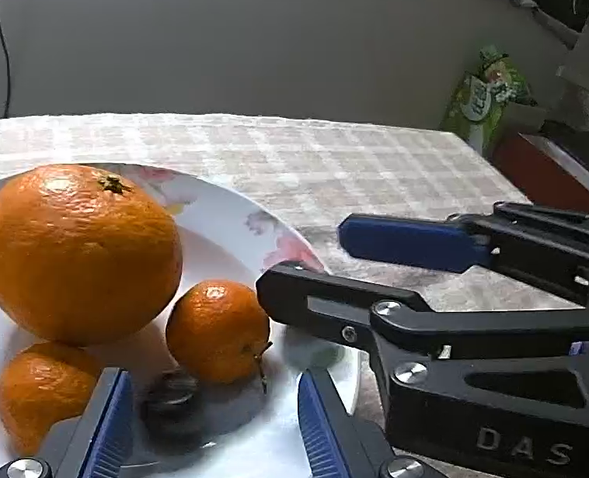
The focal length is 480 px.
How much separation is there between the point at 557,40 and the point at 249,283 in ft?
3.57

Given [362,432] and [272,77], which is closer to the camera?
[362,432]

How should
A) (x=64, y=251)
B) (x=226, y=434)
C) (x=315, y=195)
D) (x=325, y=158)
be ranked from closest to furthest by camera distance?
(x=64, y=251) → (x=226, y=434) → (x=315, y=195) → (x=325, y=158)

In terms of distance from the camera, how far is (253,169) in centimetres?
31.6

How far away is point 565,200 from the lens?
2.559 ft

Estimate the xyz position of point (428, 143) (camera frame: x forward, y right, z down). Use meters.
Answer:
(0.459, 0.136, -0.095)

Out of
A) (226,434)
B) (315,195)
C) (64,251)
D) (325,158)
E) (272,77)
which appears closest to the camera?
(64,251)

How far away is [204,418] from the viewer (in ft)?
0.51

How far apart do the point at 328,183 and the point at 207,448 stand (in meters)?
0.22

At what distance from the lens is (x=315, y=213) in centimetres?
29.7

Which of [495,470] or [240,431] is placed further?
[240,431]

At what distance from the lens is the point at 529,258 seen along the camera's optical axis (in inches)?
6.08

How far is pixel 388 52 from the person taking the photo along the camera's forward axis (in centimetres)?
75.9

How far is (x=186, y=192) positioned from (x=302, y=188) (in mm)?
109

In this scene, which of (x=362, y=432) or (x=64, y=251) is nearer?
(x=362, y=432)

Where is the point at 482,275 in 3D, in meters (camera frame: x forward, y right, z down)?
(0.302, 0.126, 0.023)

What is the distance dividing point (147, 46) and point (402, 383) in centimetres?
58.4

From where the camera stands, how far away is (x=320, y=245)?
27.0 cm

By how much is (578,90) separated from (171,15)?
105.7 centimetres

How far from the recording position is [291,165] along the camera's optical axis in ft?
1.09

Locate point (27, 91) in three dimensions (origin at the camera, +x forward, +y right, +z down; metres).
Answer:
(0.518, -0.332, -0.194)

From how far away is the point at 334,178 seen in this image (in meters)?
0.34

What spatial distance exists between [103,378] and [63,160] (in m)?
0.20
